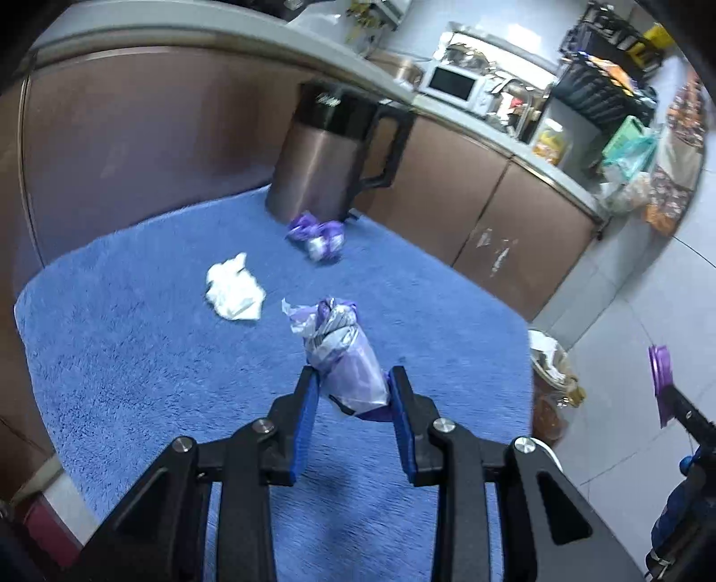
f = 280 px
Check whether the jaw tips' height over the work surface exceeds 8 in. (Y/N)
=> N.
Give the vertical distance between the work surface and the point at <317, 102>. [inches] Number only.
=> 8.0
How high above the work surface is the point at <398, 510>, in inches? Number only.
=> 0.0
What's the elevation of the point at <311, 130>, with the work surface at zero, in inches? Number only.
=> 6.2
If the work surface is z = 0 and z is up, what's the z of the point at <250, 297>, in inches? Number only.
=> 0.7
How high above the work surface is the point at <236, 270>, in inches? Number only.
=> 1.1
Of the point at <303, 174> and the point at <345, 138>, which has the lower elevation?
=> point at <303, 174>
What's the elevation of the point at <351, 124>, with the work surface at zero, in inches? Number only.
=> 7.2
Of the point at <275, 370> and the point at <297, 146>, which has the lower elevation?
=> point at <275, 370>
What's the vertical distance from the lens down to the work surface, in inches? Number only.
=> 8.2
